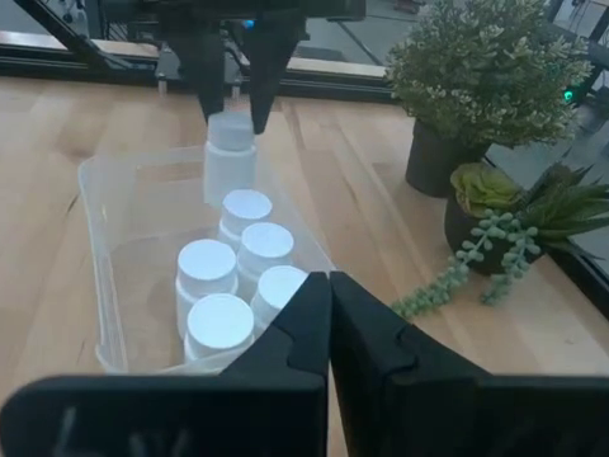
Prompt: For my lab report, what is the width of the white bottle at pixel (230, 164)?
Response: 3.9 centimetres

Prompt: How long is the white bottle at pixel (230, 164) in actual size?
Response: 6.0 centimetres

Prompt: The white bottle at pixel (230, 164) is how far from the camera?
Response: 31.3 centimetres

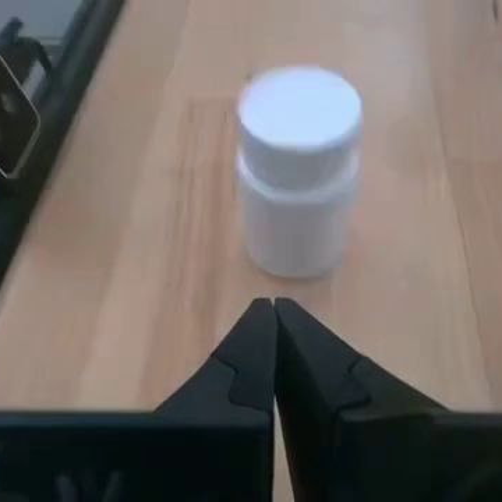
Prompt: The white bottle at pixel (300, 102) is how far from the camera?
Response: 12.9 centimetres

